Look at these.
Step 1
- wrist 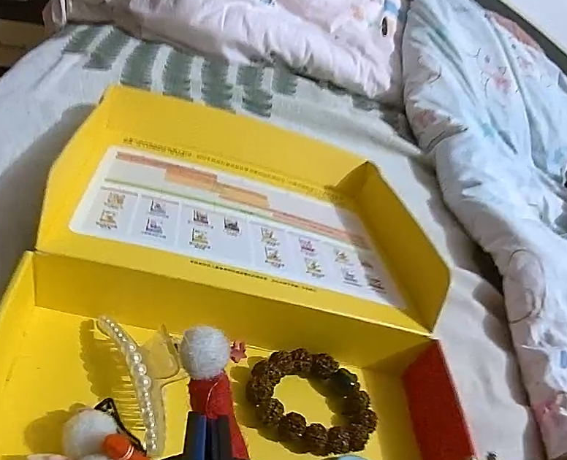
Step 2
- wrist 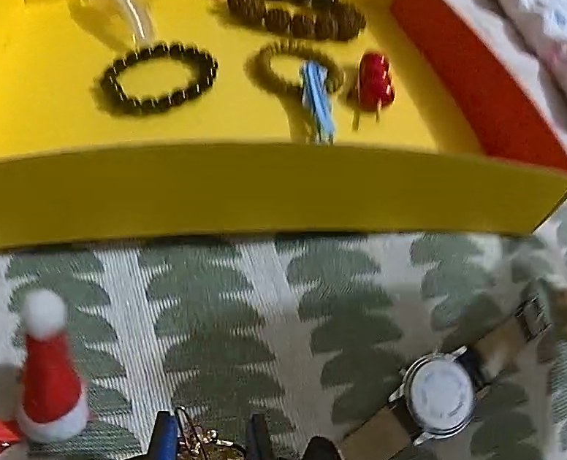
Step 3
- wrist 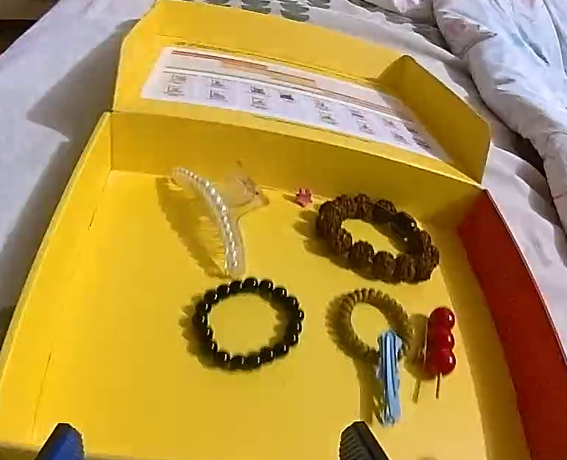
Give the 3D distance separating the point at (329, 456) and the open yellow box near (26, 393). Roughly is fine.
16 cm
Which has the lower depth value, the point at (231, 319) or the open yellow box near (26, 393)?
the open yellow box near (26, 393)
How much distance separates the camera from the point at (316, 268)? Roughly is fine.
32 cm
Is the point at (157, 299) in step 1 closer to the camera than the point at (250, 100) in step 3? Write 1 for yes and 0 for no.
1
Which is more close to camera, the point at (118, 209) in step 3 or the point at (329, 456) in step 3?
the point at (329, 456) in step 3
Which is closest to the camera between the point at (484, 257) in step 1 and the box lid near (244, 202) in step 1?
the box lid near (244, 202) in step 1
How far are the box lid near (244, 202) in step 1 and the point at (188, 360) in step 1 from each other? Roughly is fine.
33 cm
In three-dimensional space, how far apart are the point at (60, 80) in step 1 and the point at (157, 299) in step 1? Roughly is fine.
41 cm
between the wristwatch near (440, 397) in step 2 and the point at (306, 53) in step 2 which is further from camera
the point at (306, 53) in step 2
